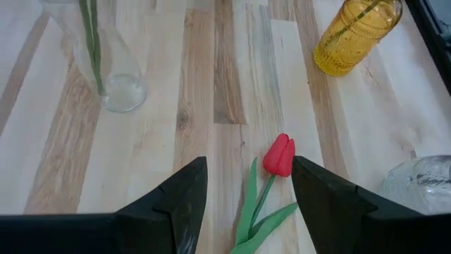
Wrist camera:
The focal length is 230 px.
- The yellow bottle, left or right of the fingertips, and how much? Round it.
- 14cm right.
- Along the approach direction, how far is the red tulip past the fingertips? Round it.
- Around 11cm.
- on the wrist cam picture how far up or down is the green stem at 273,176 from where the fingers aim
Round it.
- 8cm down.
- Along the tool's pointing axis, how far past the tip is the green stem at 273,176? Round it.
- Around 12cm.
